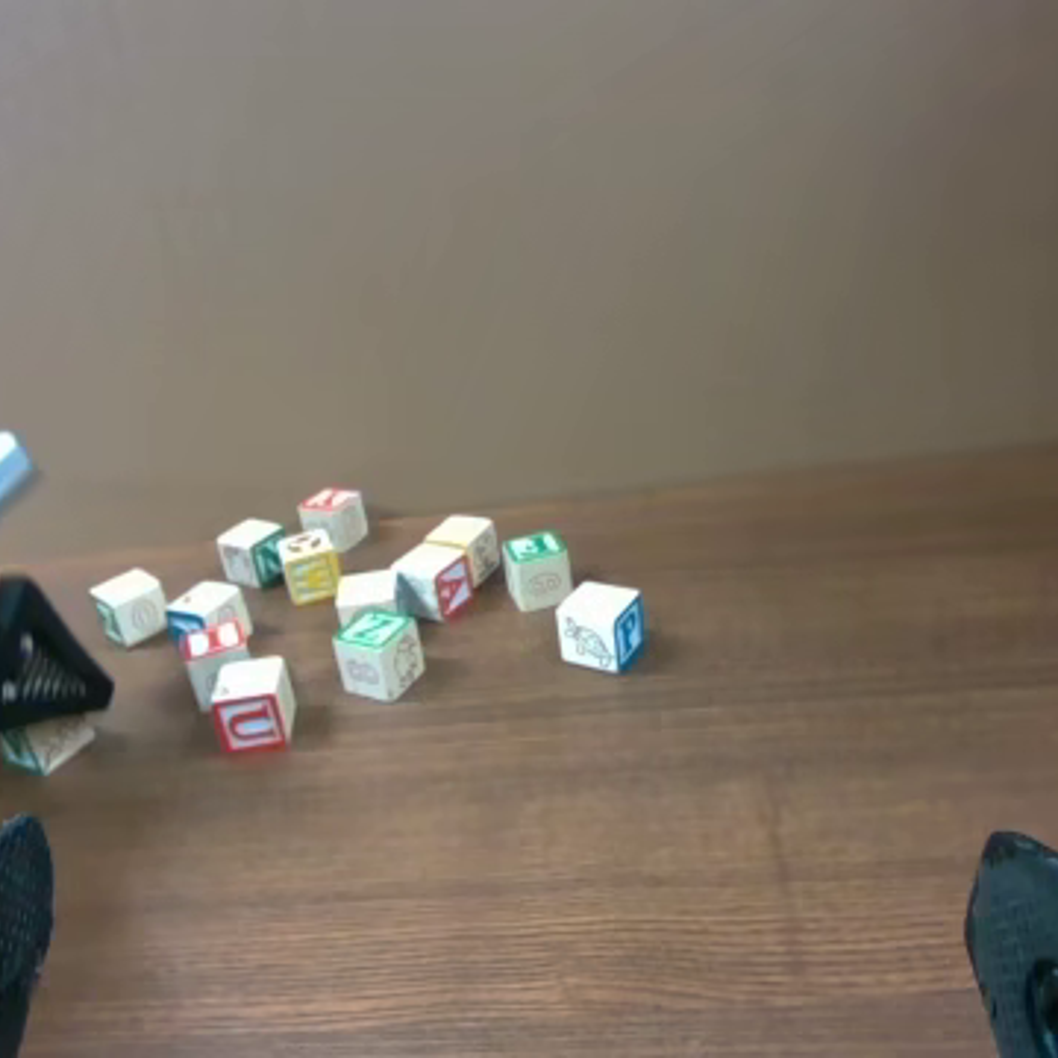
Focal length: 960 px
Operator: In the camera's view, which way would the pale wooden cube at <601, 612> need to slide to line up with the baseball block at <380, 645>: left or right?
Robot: left
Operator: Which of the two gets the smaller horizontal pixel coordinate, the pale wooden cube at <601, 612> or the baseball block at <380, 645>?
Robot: the baseball block
